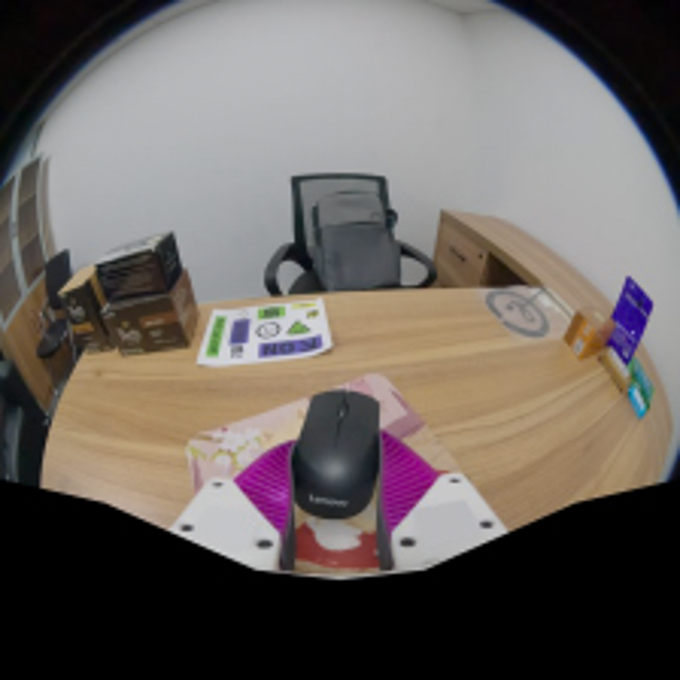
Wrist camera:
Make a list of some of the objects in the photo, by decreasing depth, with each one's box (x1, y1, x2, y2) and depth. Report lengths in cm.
1. wooden cabinet: [434, 212, 528, 288]; 102.8 cm
2. black office chair: [264, 173, 437, 294]; 98.1 cm
3. gray backpack: [313, 191, 401, 291]; 96.2 cm
4. white sticker sheet: [197, 298, 334, 367]; 38.8 cm
5. brown cardboard box: [103, 270, 197, 355]; 32.3 cm
6. black box: [97, 234, 182, 301]; 27.5 cm
7. pink mouse pad: [185, 373, 458, 574]; 17.9 cm

